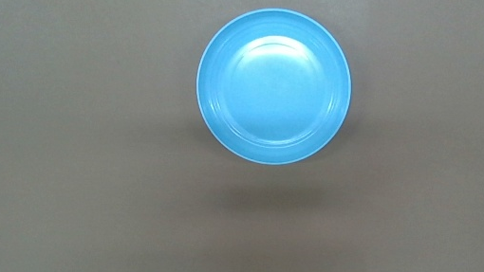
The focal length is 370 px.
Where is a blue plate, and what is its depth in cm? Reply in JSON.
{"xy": [274, 81], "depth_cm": 48.7}
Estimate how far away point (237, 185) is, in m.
0.532
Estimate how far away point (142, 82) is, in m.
0.490
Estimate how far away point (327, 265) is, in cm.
57.0
